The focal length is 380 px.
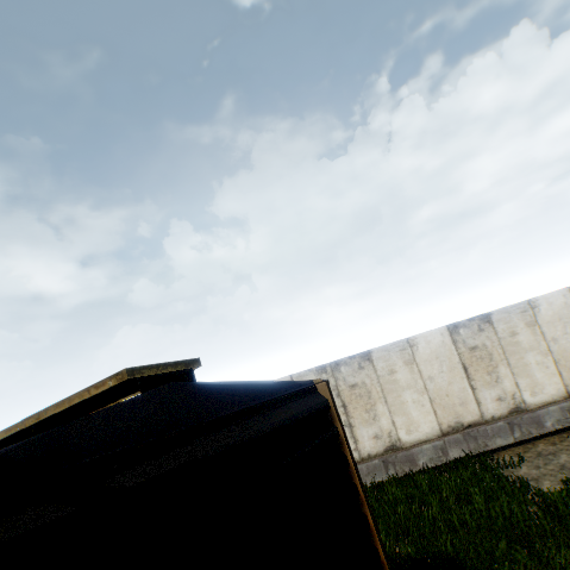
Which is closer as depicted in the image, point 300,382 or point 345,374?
point 300,382

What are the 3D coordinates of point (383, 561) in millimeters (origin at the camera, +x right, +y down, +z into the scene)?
(817, 2278, 3069)

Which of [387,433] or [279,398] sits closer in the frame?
[279,398]

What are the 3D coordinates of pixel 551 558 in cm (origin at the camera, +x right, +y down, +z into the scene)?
(407, 419, 561)

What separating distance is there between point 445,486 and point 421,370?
3185 millimetres

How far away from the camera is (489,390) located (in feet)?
35.3

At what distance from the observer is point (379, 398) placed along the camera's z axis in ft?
36.4

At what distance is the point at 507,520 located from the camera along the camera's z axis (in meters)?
6.60

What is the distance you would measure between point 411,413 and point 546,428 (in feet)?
12.2

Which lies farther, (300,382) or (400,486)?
(400,486)

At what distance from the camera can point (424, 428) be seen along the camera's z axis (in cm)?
1082

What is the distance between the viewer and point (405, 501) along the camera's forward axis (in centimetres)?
884

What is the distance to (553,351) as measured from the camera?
1070 cm

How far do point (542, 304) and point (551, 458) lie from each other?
424 cm

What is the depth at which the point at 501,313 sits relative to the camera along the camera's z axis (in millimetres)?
11032

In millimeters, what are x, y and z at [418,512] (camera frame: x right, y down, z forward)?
(3011, 5133, 8386)

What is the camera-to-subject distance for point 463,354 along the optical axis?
433 inches

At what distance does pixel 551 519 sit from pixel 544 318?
607 centimetres

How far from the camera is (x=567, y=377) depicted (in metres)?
10.6

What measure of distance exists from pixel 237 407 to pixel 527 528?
7.11 m

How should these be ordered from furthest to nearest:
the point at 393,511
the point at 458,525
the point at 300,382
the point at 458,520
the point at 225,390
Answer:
the point at 393,511 → the point at 458,520 → the point at 458,525 → the point at 300,382 → the point at 225,390

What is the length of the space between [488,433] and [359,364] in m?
4.04

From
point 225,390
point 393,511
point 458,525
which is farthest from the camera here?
point 393,511
